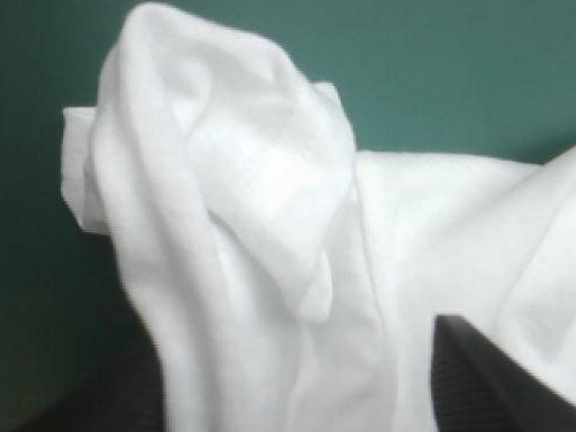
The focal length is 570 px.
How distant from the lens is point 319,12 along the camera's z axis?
0.199m

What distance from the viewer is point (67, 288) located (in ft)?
0.608

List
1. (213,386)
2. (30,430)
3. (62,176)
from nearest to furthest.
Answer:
(30,430) → (213,386) → (62,176)

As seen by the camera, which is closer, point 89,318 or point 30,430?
point 30,430

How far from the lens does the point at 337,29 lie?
0.654ft

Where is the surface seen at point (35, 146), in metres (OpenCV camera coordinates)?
(-0.080, -0.022, 0.184)

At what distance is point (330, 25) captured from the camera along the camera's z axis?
0.653 ft

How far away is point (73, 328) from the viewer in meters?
0.185

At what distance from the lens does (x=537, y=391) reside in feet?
0.281

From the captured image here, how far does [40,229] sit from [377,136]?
4.55 inches

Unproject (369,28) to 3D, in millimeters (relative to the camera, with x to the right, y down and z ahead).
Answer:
(29, -67, 201)

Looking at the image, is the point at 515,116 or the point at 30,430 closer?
the point at 30,430

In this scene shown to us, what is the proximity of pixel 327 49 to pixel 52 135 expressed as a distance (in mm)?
95

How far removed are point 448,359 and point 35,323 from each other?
13.8 cm

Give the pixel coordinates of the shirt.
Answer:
(237, 189)

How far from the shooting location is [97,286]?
0.186 meters

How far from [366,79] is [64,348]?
0.134 meters

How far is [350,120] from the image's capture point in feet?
0.648
